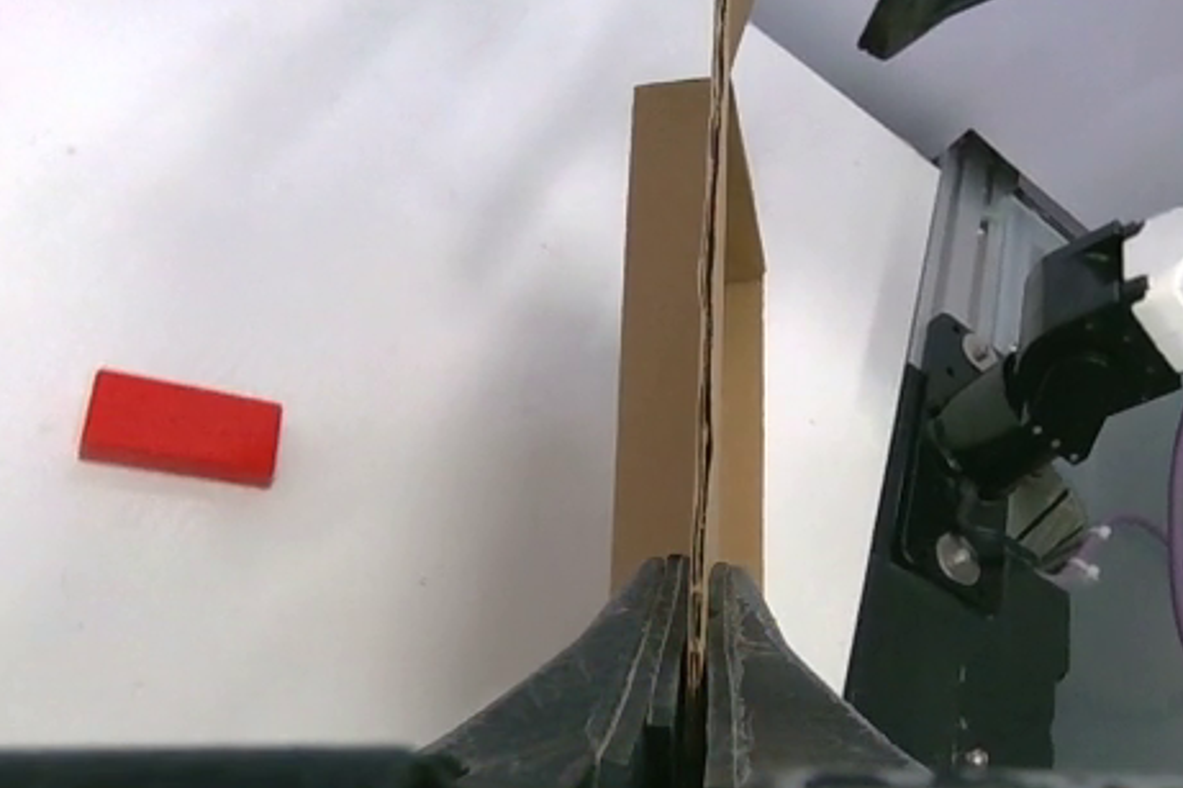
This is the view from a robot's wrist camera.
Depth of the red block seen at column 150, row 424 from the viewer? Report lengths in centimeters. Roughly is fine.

33 centimeters

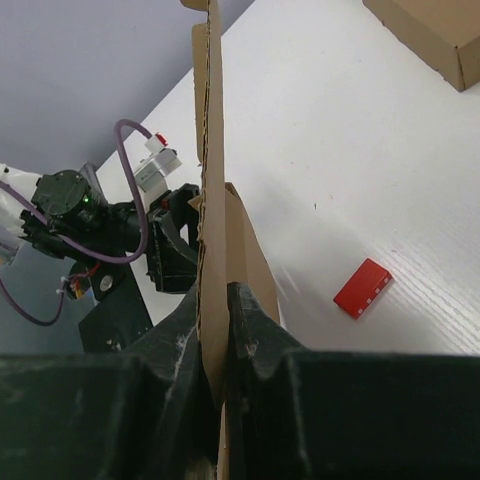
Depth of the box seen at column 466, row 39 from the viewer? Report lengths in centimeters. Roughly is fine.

39 centimeters

